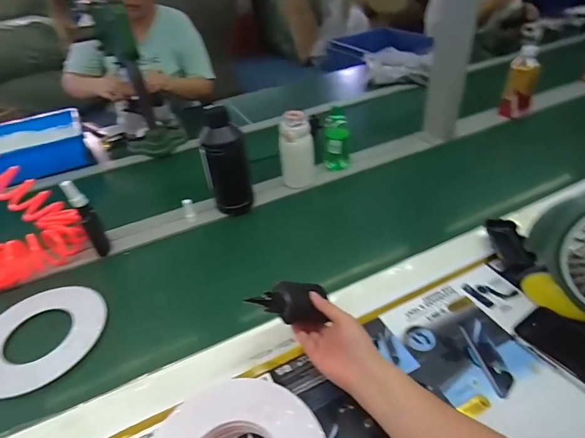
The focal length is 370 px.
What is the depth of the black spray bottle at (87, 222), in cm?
66.9
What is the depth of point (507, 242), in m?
0.617
